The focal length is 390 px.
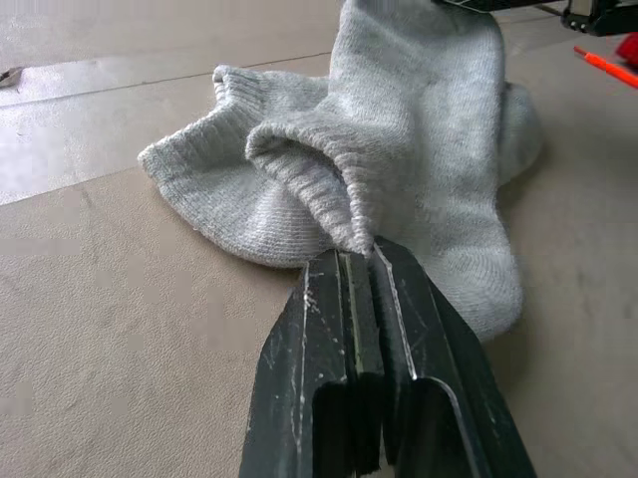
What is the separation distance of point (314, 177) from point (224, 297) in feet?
0.134

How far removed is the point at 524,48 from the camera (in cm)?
26.4

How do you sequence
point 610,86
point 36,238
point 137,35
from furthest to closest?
point 610,86 > point 137,35 > point 36,238

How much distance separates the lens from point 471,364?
0.198ft

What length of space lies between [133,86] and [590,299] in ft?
0.627

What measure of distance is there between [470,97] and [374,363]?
5.54 inches

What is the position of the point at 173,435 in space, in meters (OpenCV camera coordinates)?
(-0.033, 0.045, 0.087)

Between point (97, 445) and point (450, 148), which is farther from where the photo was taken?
point (450, 148)

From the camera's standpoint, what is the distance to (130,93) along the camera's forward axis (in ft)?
0.498

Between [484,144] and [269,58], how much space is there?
10.8 cm

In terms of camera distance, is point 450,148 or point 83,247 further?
point 450,148

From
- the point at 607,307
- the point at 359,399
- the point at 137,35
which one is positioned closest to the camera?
the point at 359,399

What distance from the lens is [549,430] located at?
107 mm

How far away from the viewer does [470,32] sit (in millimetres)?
180

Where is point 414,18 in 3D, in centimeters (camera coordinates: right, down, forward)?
(4.3, -9.9, 17.6)

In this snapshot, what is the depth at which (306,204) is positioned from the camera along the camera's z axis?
0.107 m

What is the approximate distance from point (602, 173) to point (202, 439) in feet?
0.685

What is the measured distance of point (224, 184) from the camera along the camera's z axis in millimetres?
120

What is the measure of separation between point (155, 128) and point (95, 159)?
24mm

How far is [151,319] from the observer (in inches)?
3.98

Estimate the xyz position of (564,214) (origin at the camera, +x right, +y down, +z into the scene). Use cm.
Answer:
(10.4, -0.9, 16.5)

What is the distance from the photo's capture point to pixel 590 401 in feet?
0.377

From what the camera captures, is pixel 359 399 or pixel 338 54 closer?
pixel 359 399
